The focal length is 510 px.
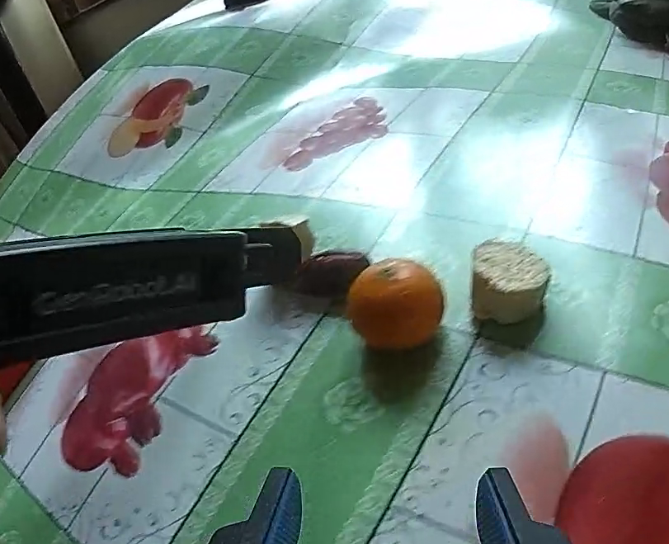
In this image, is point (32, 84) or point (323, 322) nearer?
point (323, 322)

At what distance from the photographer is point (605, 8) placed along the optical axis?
14.83 inches

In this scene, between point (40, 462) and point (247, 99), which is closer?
point (40, 462)

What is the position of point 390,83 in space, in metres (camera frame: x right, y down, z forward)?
(0.037, -0.136, 0.348)

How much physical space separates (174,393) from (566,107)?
0.265 meters

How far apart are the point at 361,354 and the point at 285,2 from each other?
40.8 centimetres

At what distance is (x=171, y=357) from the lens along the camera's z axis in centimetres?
21.3

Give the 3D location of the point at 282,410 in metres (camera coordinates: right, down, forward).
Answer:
(-0.019, 0.049, 0.176)

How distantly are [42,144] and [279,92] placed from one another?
0.255 meters

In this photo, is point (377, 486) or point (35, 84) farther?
point (35, 84)

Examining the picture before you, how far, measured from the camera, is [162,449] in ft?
0.585

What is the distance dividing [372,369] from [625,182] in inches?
6.06

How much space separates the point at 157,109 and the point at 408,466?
1.235 ft

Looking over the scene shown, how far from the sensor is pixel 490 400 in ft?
0.509

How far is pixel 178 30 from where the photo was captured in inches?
19.33

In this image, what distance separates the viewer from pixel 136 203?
1.098ft

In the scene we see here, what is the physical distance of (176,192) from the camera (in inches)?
12.74

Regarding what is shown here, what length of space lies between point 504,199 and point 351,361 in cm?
10.8

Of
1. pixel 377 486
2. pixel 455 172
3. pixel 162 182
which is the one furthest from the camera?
pixel 162 182

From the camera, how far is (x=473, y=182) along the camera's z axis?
0.241m

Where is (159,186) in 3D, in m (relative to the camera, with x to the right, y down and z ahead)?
(-0.122, -0.062, 0.340)

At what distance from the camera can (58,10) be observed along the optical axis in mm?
1702

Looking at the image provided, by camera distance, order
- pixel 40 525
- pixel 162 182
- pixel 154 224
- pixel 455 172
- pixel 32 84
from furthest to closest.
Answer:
pixel 32 84 → pixel 162 182 → pixel 154 224 → pixel 455 172 → pixel 40 525
